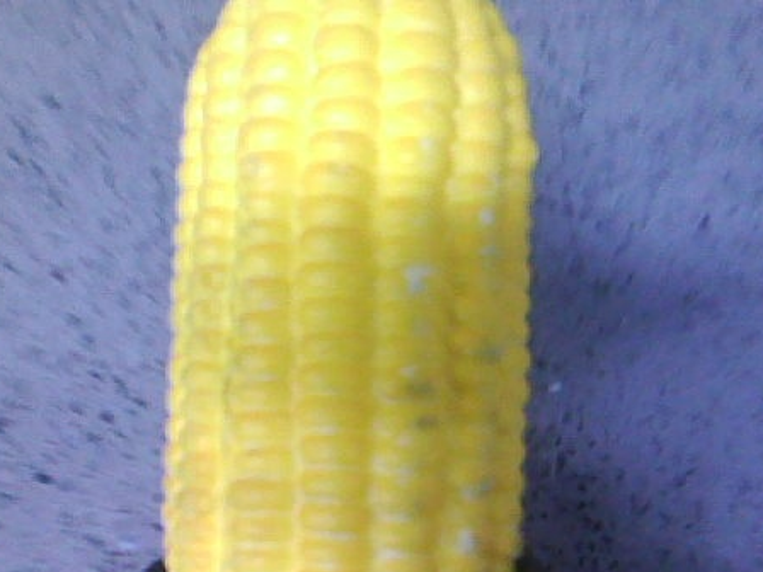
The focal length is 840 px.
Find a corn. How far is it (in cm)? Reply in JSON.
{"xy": [341, 511], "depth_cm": 8.7}
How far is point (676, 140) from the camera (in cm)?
19.1
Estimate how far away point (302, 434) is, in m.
0.088
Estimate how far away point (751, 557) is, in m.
0.173
